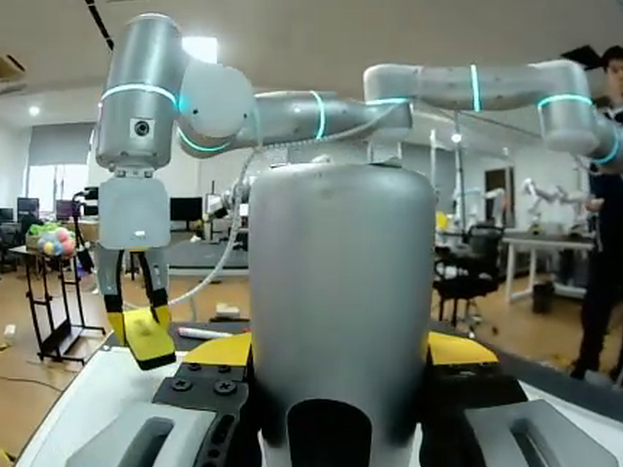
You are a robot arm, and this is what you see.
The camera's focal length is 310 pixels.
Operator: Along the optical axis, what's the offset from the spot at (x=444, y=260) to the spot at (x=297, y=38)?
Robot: 0.6 m
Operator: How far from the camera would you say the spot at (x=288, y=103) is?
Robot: 0.4 m
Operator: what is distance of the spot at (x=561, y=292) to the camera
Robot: 2.5 m
